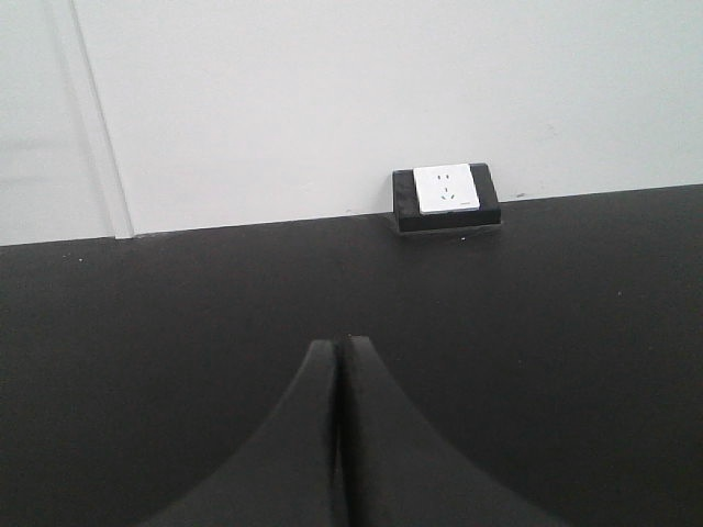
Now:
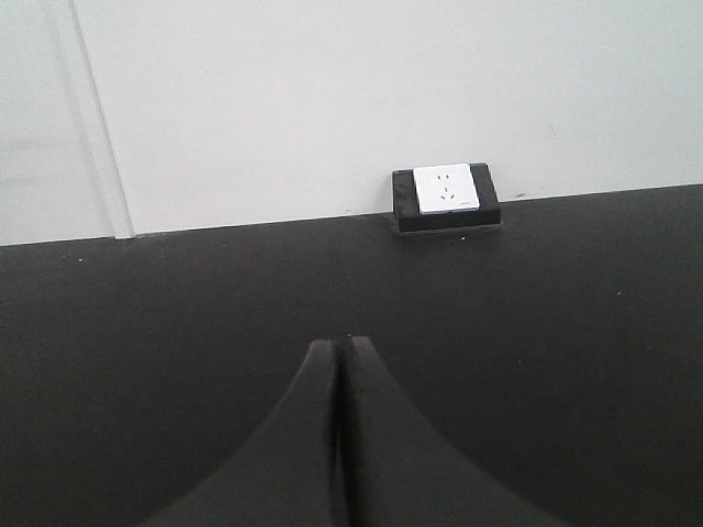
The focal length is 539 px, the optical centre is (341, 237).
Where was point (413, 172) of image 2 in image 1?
[413, 173]
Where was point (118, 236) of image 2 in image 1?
[118, 236]
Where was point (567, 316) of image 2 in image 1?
[567, 316]
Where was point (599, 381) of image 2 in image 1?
[599, 381]
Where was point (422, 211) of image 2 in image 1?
[422, 211]
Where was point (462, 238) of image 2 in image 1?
[463, 239]
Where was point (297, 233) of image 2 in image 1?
[296, 233]
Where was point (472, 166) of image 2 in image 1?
[472, 166]
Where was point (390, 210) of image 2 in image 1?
[390, 210]
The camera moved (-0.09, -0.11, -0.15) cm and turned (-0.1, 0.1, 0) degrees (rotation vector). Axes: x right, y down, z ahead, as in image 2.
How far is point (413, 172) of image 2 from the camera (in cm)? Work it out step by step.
Match in image 1: (413, 173)
Lens distortion: small
With the camera's turn undone = (413, 173) rotated by (0.1, -0.1, 0) degrees = (412, 172)
Shift in x = 412 - 413 = -1 px, too small to triangulate
Estimated depth ≈ 81.2 cm
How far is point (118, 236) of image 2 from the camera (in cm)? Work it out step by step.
Match in image 1: (118, 236)
Lens distortion: small
With the camera's turn undone = (118, 236) rotated by (0.1, -0.1, 0) degrees = (117, 235)
Shift in x = 117 - 118 = -1 px, too small to triangulate
Estimated depth ≈ 85.1 cm
